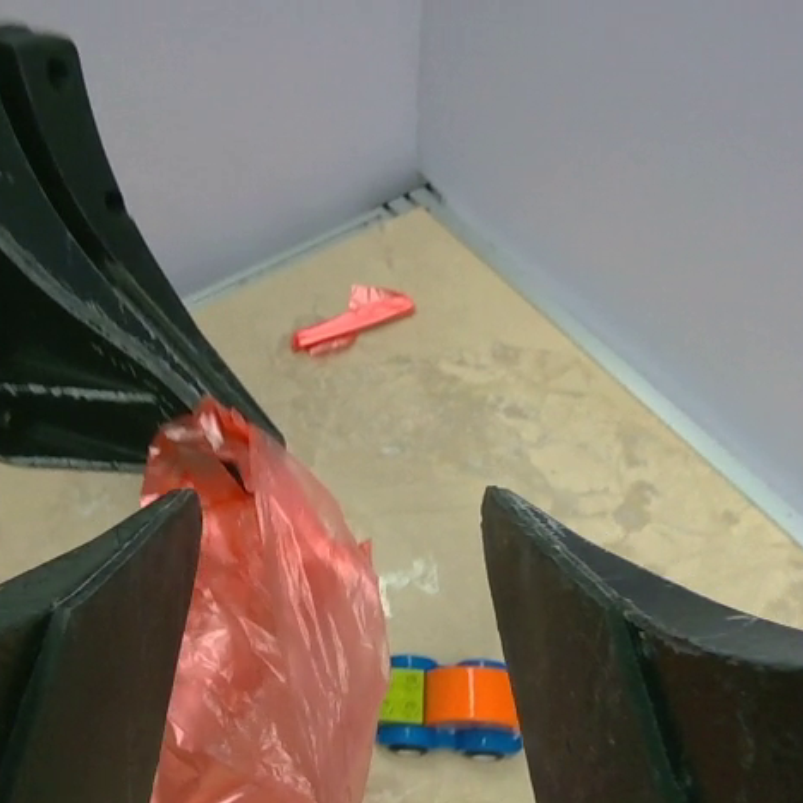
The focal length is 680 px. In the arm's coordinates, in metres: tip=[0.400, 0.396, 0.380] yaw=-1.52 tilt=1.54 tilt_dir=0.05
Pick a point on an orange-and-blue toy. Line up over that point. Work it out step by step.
Orange-and-blue toy: at (455, 707)
Spot straight below the gripper: (353, 614)
Offset right in the picture: about 0.050 m
Offset up in the picture: about 0.036 m, after correcting for the viewing angle (in raw pixels, the point is below the landing spot)
Picture right, in the arm's axes = (cos(yaw), sin(yaw)) = (cos(-1.52), sin(-1.52)) = (0.051, -0.999)
Picture up, in the arm's axes = (-sin(yaw), cos(yaw)) = (0.999, 0.051)
Move = offset right * picture right + offset up * picture up = 0.050 * (0.051, -0.999) + 0.036 * (0.999, 0.051) = (0.039, -0.048) m
New position = tip + move = (0.400, 0.396) + (0.039, -0.048) = (0.439, 0.348) m
Distance to move = sqrt(0.039^2 + (-0.048)^2) = 0.062 m
Already lined up (within 0.02 m)? 0.062 >= 0.02, so no
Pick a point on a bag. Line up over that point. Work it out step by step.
Bag: at (283, 659)
Spot straight below the gripper: (353, 614)
Offset right in the picture: about -0.018 m
Offset up in the picture: about -0.017 m
Picture right, in the arm's axes = (cos(yaw), sin(yaw)) = (cos(-1.52), sin(-1.52)) = (0.051, -0.999)
Picture up, in the arm's axes = (-sin(yaw), cos(yaw)) = (0.999, 0.051)
Move = offset right * picture right + offset up * picture up = -0.018 * (0.051, -0.999) + (-0.017) * (0.999, 0.051) = (-0.018, 0.017) m
New position = tip + move = (0.400, 0.396) + (-0.018, 0.017) = (0.382, 0.413) m
Distance to move = sqrt((-0.018)^2 + 0.017^2) = 0.025 m
Already lined up (within 0.02 m)? 0.025 >= 0.02, so no
